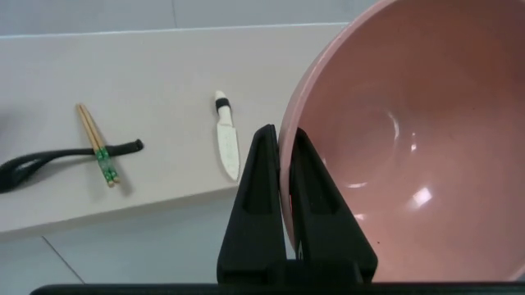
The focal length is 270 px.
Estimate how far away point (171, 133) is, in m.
0.414
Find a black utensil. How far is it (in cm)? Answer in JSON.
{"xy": [49, 157], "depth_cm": 32.5}
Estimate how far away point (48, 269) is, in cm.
35.2
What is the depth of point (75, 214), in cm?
29.6
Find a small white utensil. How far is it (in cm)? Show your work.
Position in the image: (227, 147)
Edge pixels: (216, 137), (236, 135)
Apparent size = sqrt((236 - 216)^2 + (137 - 135)^2) = 20 px
Actual size: about 3.0 cm
Distance from the camera = focal length * actual size / apparent size = 270 * 3.0 / 20 = 40.5 cm
